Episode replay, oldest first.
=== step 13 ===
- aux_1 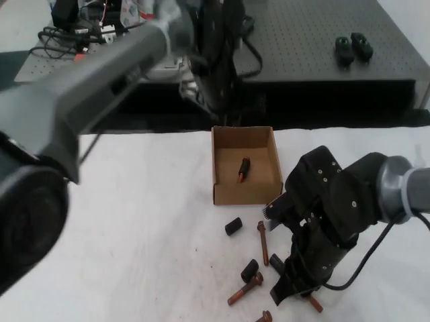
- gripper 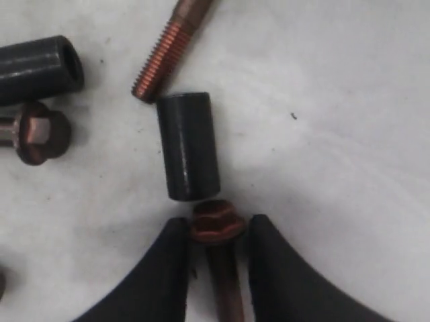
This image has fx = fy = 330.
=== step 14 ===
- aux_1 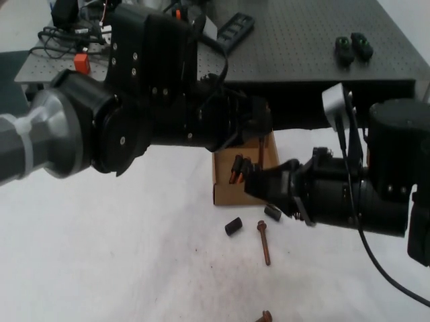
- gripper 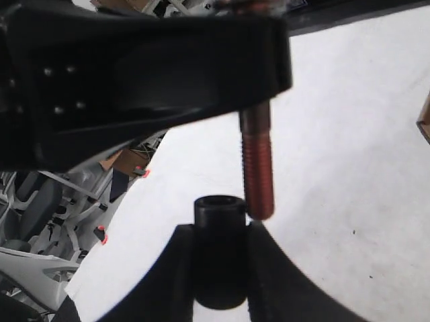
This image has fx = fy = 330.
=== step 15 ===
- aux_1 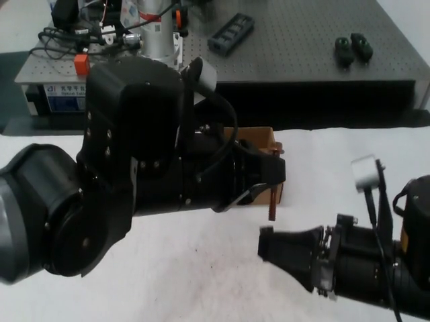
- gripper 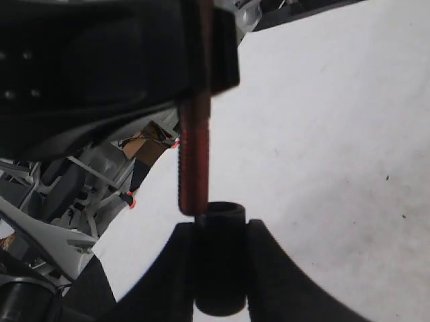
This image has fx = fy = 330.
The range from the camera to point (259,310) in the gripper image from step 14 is 8.5 centimetres.
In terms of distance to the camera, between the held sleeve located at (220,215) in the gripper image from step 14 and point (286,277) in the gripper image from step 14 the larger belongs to the held sleeve located at (220,215) in the gripper image from step 14.
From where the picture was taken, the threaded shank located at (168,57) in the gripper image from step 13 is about 11.2 centimetres away.
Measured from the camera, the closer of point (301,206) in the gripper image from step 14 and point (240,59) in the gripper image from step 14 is point (240,59) in the gripper image from step 14.
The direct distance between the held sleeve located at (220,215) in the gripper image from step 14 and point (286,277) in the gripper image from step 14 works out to 2.9 centimetres.
